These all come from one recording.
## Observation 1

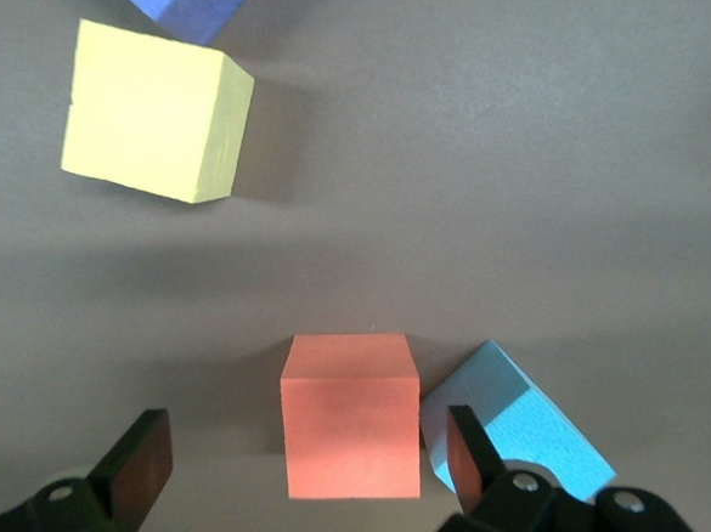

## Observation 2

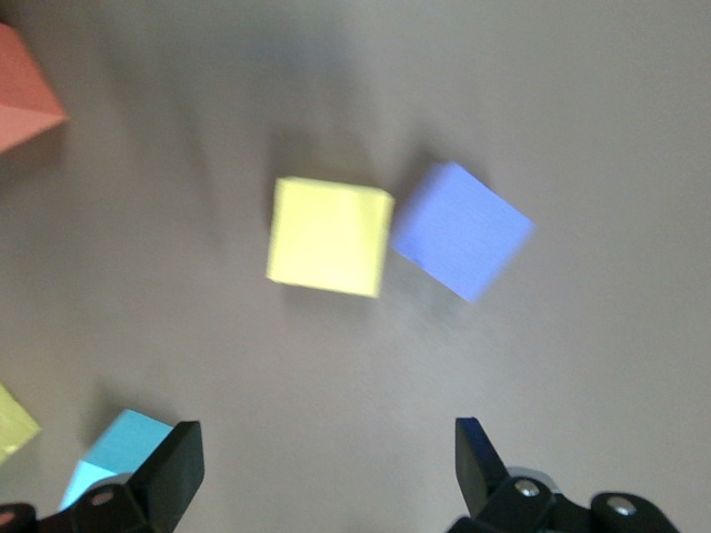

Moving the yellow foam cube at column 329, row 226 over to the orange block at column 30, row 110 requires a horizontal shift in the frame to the left.
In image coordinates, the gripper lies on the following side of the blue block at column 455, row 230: left.
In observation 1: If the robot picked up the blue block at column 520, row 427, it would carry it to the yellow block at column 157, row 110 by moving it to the left in the frame.
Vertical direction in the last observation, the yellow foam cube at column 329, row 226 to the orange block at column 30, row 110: up.
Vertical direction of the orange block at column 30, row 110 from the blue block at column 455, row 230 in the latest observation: up
